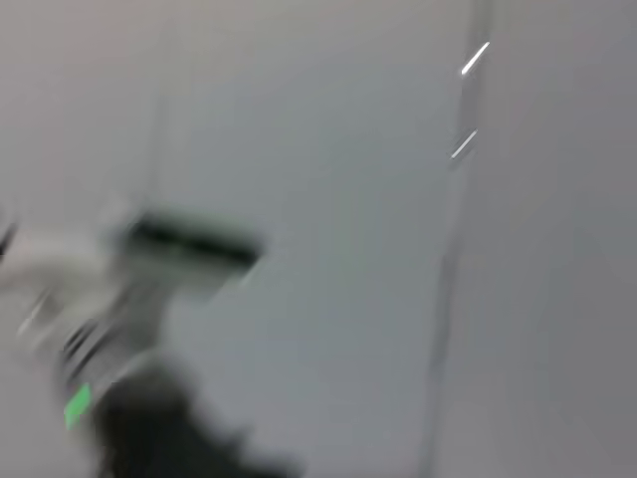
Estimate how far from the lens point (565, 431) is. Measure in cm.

Estimated at 65.2 centimetres.

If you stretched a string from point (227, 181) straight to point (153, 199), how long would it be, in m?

I'd say 0.095 metres.

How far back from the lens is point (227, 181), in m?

Roughly 0.780 metres from the viewpoint.

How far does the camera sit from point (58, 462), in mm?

Maybe 720 millimetres.

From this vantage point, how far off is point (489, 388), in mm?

Estimated at 780 millimetres.

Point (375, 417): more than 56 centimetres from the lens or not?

Yes

